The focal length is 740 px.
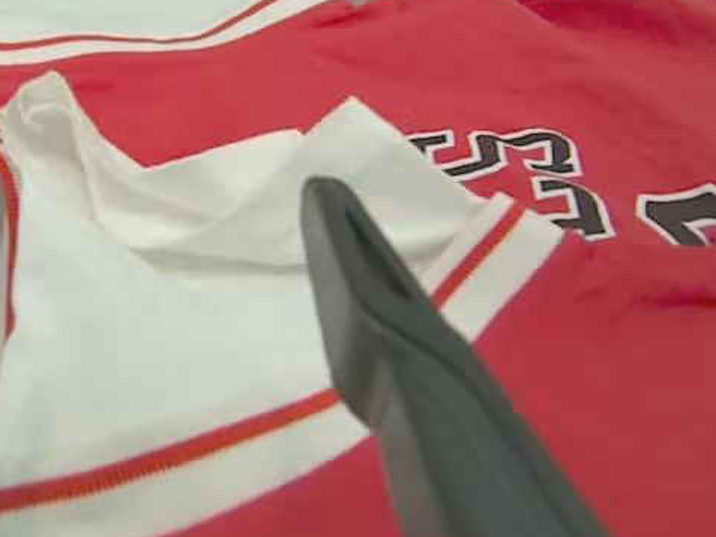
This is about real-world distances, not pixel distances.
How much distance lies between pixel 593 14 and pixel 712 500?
0.222 m

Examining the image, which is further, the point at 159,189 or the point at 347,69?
the point at 347,69

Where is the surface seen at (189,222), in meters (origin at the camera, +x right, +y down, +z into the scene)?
(-0.040, -0.011, 0.179)

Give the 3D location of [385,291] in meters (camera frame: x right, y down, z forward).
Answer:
(0.003, 0.002, 0.089)

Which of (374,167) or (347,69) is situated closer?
(374,167)

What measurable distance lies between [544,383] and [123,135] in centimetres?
13.0

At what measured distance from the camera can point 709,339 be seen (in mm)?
232

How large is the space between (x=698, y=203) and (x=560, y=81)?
2.47 inches

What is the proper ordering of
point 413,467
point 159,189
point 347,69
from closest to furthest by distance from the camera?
point 413,467 < point 159,189 < point 347,69

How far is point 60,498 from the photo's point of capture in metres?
0.132

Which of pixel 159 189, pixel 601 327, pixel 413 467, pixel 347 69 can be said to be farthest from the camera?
pixel 347 69

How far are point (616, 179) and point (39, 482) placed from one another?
208 millimetres

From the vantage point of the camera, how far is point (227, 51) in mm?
258

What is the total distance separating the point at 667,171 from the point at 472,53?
7.6 cm

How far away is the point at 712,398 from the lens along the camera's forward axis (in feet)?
0.716

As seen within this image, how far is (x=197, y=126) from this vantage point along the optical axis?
0.738ft

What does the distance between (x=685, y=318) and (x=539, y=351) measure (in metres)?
0.051

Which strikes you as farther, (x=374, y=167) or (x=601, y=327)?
(x=601, y=327)

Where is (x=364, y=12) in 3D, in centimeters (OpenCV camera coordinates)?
(0.4, -10.2, 29.6)

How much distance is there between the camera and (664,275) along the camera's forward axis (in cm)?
23.5

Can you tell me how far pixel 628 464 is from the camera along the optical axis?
0.196 meters

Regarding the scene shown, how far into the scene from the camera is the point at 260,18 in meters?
0.278

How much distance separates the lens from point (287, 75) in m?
0.256
